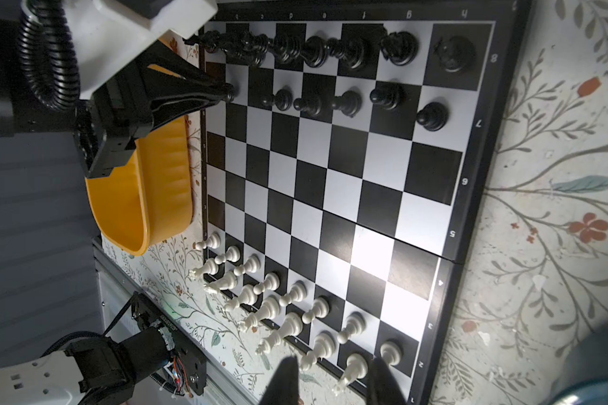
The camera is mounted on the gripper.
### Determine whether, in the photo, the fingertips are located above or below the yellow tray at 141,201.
Below

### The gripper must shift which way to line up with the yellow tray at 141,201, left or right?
left

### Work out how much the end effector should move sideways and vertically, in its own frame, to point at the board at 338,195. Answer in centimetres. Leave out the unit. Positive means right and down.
0.6, 2.2

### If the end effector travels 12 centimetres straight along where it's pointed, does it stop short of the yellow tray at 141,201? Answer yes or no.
Yes

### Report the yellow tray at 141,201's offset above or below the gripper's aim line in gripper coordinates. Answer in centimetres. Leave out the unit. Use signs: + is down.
6.7

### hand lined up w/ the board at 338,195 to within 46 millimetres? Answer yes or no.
Yes

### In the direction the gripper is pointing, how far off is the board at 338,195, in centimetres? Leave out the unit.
15.5

